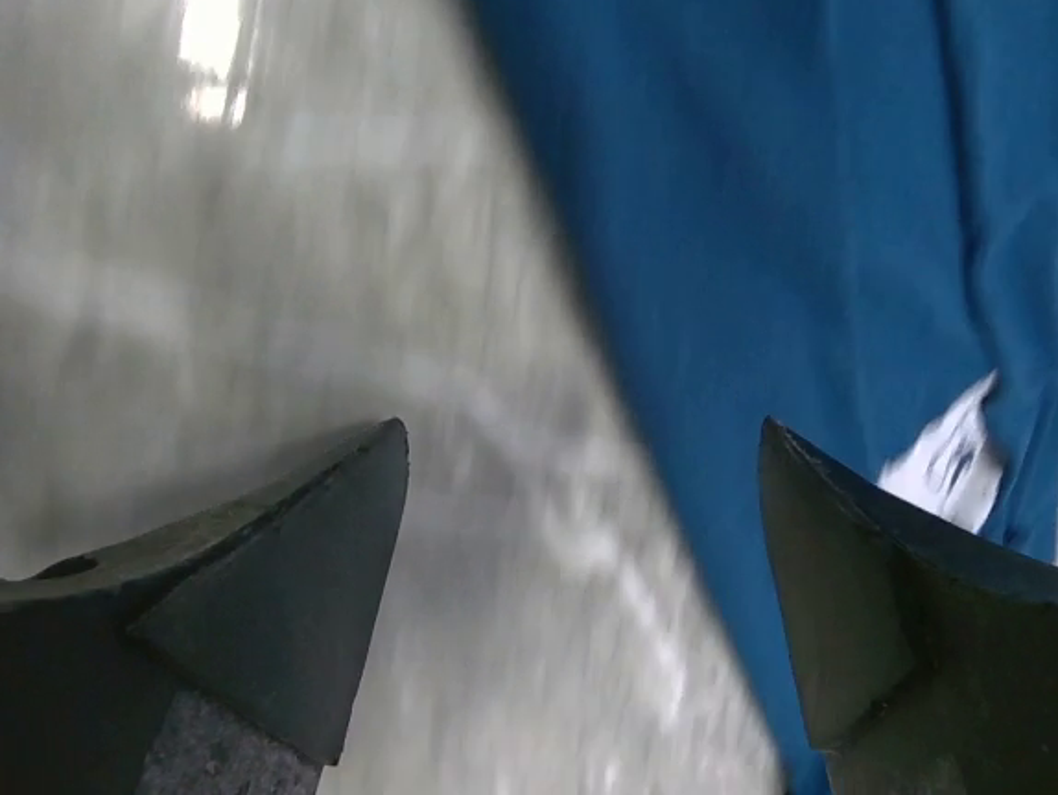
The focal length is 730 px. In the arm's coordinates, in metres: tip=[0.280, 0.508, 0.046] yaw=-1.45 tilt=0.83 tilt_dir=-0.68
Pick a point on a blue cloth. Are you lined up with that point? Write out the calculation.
Blue cloth: pixel (804, 122)
Spot straight below the gripper: (509, 397)
Offset right in the image ≈ 0.094 m
Offset up in the image ≈ 0.060 m
Image right, in the arm's axes = (cos(yaw), sin(yaw)) = (cos(-1.45), sin(-1.45)) = (0.121, -0.993)
Image up, in the arm's axes = (-sin(yaw), cos(yaw)) = (0.993, 0.121)
Move = offset right · image right + offset up · image up = 0.094 · (0.121, -0.993) + 0.060 · (0.993, 0.121) = (0.071, -0.086) m
Target = tip + move = (0.280, 0.508) + (0.071, -0.086) = (0.351, 0.422) m
Distance to move = √(0.071² + (-0.086)²) = 0.112 m
Lined up (within 0.02 m)? 0.112 ≥ 0.02, so no
